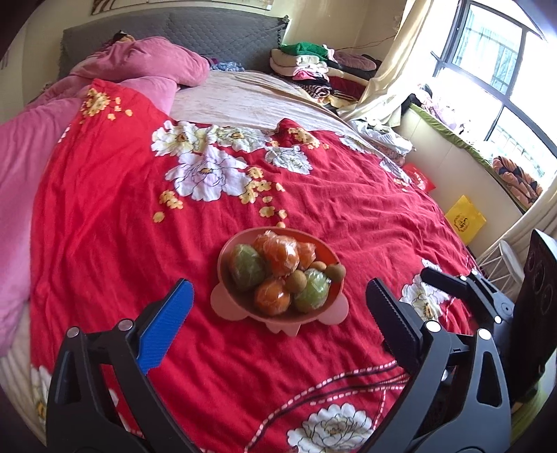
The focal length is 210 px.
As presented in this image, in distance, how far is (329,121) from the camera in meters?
0.809

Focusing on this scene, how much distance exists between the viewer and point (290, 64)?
1.359m

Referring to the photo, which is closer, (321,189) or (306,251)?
(306,251)

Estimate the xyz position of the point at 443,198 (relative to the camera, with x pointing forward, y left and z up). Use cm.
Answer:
(133.9, -132.7, 19.5)

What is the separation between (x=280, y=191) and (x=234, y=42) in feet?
5.932

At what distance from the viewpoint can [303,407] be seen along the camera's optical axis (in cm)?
15.8

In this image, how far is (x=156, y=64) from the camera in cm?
52.2

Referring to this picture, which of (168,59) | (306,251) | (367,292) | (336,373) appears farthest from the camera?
(168,59)

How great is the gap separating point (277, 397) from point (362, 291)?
0.551ft

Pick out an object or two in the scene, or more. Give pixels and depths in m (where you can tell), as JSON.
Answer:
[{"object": "salmon-pink bowl", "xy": [224, 259], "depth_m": 0.244}, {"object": "red flowered bedspread", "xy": [104, 244], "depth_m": 0.213}, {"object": "yellow bag", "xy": [465, 218]}, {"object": "pink quilt", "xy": [21, 174]}]

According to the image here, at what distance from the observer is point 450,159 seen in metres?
1.242

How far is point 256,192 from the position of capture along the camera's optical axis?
0.341m

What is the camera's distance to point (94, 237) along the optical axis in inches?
8.36

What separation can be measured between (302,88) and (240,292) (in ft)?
5.254

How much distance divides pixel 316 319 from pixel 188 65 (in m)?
0.978

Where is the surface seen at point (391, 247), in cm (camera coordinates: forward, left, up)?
(33.0, -19.4, -4.2)

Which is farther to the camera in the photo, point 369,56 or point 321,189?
point 369,56

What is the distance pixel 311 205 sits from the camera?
35.4cm
